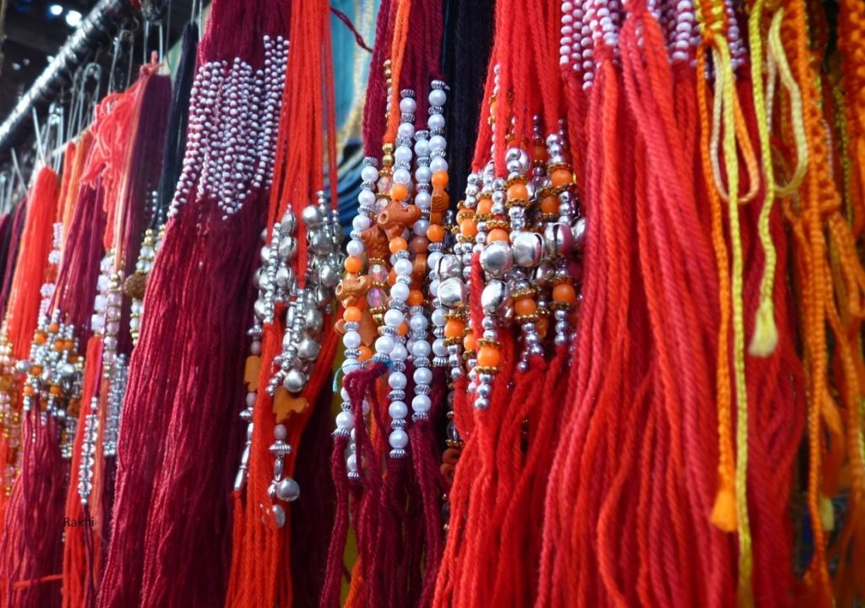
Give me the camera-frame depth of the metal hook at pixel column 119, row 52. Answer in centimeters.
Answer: 105.3 centimetres.
